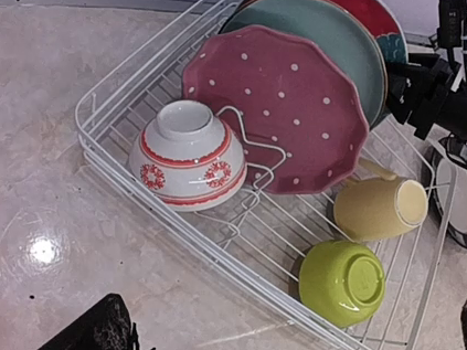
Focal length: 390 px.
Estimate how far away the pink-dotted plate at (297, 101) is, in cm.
38.4
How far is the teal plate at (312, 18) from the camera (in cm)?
39.5
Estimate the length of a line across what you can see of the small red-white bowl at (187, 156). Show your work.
Physical size ≈ 9.7 cm
Edges: (150, 122), (231, 196)
Size in the image = √((231 - 150)² + (196 - 122)²) = 110 px
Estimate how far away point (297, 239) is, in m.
0.469
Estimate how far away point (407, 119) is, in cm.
41.0
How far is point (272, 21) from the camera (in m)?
0.371
